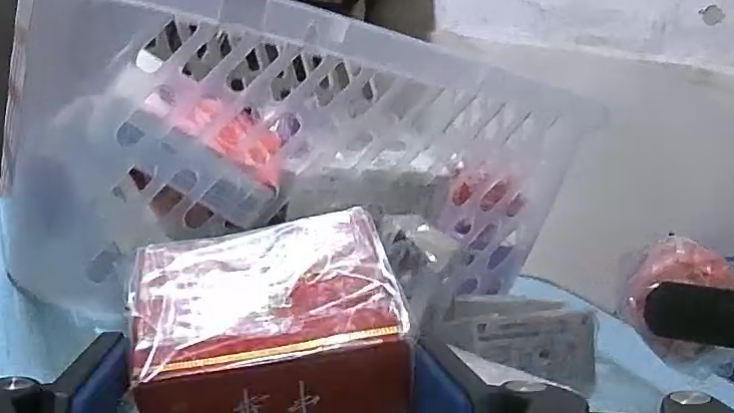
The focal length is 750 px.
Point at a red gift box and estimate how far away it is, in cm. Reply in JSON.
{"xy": [265, 335], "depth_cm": 13.4}
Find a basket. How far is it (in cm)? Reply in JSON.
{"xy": [169, 104], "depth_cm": 26.2}
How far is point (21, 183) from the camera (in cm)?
27.3
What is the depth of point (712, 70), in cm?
83.1
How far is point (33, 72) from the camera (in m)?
0.261
